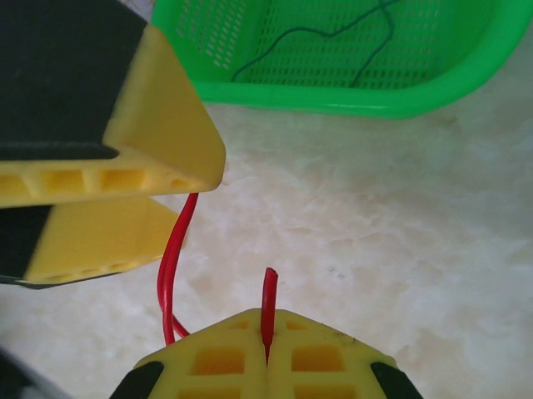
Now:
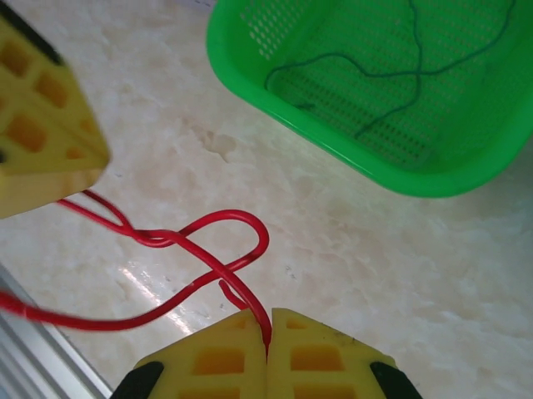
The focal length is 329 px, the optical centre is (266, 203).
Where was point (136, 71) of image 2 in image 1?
hidden
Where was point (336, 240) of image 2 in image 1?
[373, 215]
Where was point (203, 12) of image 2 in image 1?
hidden
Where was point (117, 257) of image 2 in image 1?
[152, 328]
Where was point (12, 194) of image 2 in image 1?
moved
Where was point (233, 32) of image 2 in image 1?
[174, 49]
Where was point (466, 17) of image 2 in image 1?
out of view
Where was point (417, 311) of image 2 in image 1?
[510, 258]
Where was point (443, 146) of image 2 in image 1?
[447, 62]
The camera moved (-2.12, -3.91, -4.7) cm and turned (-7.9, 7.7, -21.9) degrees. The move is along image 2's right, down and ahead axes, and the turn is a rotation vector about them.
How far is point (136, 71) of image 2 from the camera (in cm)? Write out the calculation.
In image 1: hidden, so can't triangulate
Depth by eye ~ 40.6 cm
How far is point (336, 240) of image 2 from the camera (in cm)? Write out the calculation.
In image 1: (373, 215)
Lens distortion: small
Corrected for the turn = (373, 215) rotated by (7.9, -7.7, 21.9) degrees = (323, 200)
Shift in y = 200 - 240 = -40 px
Pixels from centre = 200 - 203 = -3 px
Depth = (focal length * move down - pixels from centre * move ahead) / shift = (329 * (-3.91) - (-3) * (-4.7)) / (-40) = (-1286.39 - 14.1) / (-40) = -1300.49 / (-40) = 32.5 cm
